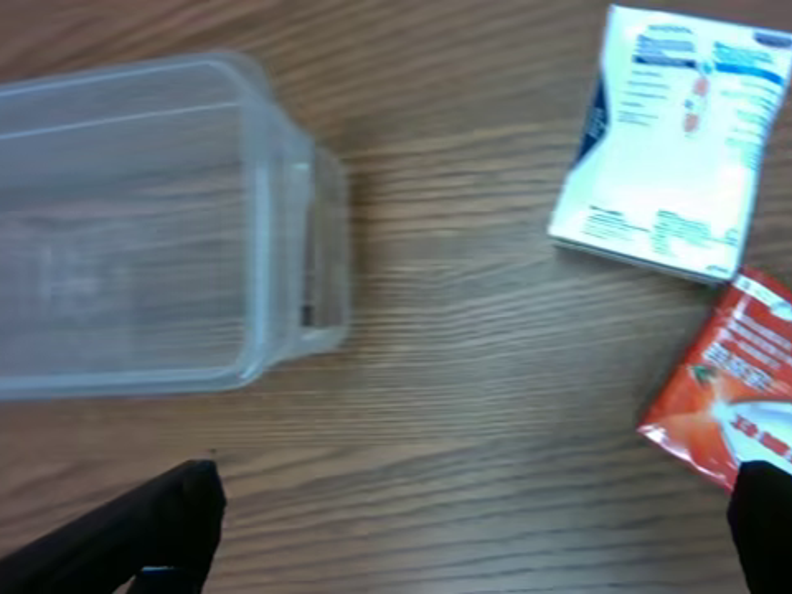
Q: Is the white packet near (682, 141) inside 50cm of the manipulator's finger tips?
A: Yes.
Q: Is the red packet near (769, 383) inside 9.8cm of the manipulator's finger tips?
A: No.
